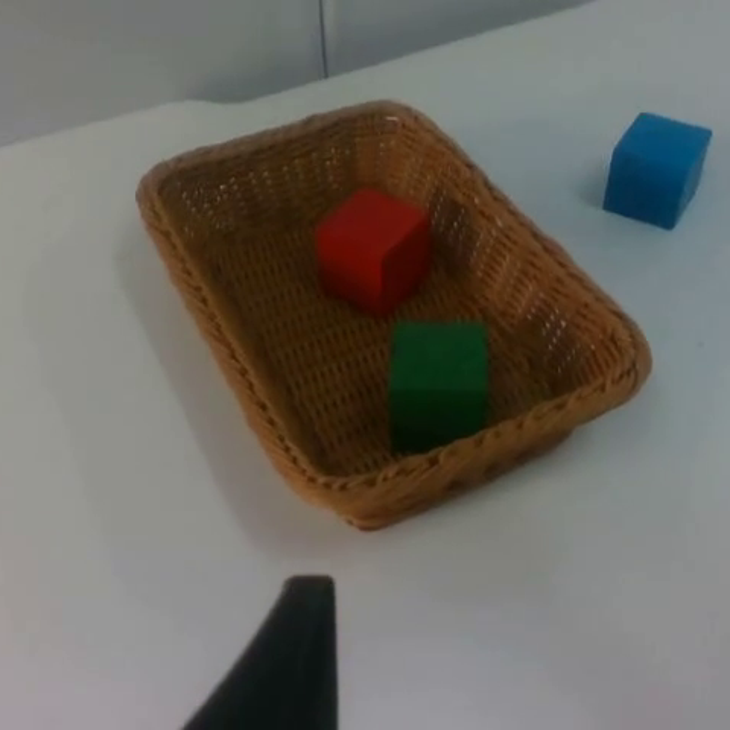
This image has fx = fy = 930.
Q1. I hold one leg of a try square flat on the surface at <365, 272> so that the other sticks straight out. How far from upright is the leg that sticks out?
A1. 89°

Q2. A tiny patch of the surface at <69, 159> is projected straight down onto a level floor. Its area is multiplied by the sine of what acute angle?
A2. 90°

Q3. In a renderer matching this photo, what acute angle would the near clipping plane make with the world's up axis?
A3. 47°

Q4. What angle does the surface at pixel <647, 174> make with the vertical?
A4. 0°

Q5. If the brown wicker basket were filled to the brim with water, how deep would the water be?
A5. 56 millimetres

